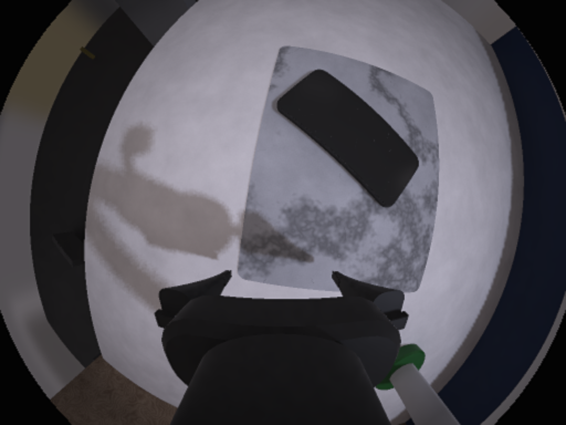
- jaw tips to the phone forward along the tool axis: 15 mm
- point (x=394, y=94) distance from fingertips: 236 mm
- point (x=408, y=96) target offset from the fingertips: 158 mm right, 196 mm up, 25 mm forward
